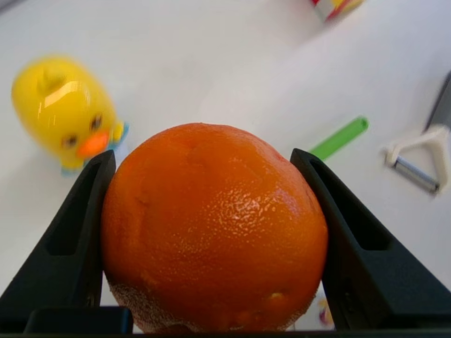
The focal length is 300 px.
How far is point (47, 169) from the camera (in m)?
0.260
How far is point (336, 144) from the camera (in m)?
0.282
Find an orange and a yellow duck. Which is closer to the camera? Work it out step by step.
Orange: at (213, 237), depth ≈ 6.9 cm
Yellow duck: at (61, 101), depth ≈ 15.4 cm
Compare the depths: 6.9 < 15.4
Closer to the camera: orange
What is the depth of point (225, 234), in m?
0.069
